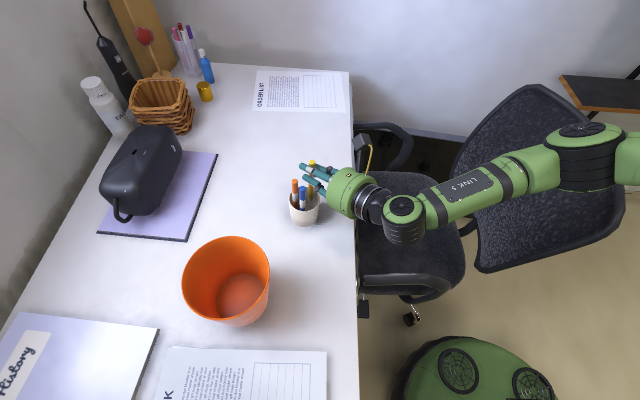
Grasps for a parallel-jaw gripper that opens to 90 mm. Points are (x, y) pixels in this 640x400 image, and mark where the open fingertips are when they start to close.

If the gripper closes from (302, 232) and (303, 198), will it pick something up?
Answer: No

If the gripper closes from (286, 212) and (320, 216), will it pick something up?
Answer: Yes

